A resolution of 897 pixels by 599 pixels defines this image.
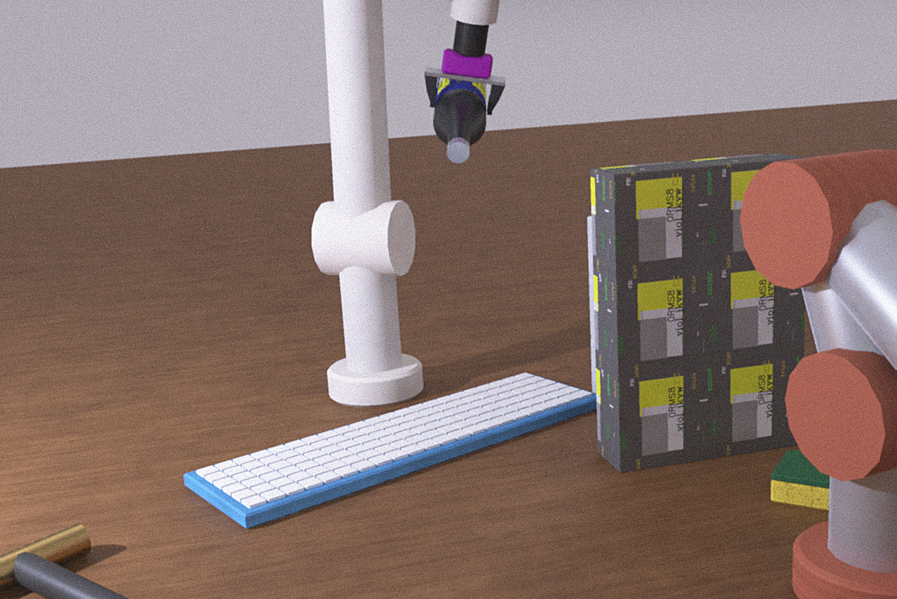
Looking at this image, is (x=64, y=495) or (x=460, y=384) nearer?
(x=64, y=495)

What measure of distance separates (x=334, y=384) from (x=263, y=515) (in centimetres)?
31.7

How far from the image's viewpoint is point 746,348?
0.965 metres

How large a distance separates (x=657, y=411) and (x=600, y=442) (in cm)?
7.3

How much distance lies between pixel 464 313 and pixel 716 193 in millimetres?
715

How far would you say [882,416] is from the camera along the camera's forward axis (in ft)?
2.089

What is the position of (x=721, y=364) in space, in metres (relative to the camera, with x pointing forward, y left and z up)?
(0.962, -0.253, -0.060)

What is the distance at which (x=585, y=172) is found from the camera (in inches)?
131.02

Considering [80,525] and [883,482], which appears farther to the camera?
[80,525]

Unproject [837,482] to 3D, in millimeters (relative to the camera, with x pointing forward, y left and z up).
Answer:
(700, -262, -123)

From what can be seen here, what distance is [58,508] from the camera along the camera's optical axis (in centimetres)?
95.7

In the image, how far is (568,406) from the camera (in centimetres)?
110.8

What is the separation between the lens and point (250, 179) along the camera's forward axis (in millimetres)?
3746

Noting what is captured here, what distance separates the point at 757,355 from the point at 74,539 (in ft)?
2.041

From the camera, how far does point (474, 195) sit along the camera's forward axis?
9.672 feet

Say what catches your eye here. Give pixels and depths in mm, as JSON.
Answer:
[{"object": "bottle", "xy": [460, 116], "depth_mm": 1436}, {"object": "box", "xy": [687, 317], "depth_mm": 944}]

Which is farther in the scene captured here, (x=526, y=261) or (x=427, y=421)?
(x=526, y=261)

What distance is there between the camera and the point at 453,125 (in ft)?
4.677
